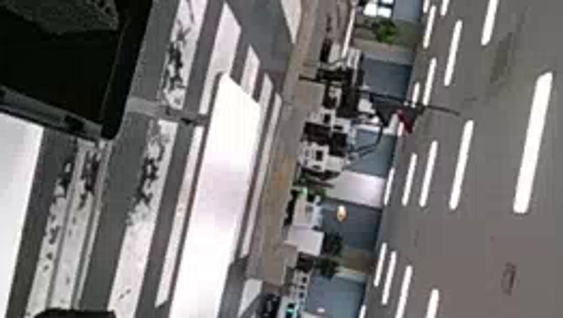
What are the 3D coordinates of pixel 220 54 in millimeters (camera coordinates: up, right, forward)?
(769, -449, 3467)

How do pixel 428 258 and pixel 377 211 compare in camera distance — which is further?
pixel 377 211

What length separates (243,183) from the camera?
5.705 ft

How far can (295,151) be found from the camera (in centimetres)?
793.5

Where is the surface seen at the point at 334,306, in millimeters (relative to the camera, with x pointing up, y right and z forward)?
(-4449, 1595, 13932)

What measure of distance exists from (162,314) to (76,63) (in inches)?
130.43

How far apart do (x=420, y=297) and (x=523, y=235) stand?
3715 mm

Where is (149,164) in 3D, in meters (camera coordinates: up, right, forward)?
(-0.031, -0.753, 2.684)

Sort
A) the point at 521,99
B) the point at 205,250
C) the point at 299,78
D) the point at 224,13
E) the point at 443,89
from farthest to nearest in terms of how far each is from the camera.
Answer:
1. the point at 443,89
2. the point at 299,78
3. the point at 521,99
4. the point at 224,13
5. the point at 205,250

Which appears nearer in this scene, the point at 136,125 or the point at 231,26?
the point at 136,125

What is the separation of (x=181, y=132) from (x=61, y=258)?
1.297 meters

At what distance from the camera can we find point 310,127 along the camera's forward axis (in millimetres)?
9490

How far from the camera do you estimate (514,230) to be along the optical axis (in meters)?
4.165

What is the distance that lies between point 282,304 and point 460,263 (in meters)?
6.445

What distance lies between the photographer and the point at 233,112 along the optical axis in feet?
4.554

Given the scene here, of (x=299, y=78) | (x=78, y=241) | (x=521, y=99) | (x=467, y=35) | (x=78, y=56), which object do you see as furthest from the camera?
(x=467, y=35)

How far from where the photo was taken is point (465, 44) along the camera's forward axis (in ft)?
26.485

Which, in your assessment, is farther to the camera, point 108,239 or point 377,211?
point 377,211

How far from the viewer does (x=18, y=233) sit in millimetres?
548

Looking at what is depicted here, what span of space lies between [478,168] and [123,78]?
235.14 inches

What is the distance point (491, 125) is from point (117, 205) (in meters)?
4.764

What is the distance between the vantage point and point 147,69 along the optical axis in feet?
8.028

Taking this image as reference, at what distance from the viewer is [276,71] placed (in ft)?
19.370
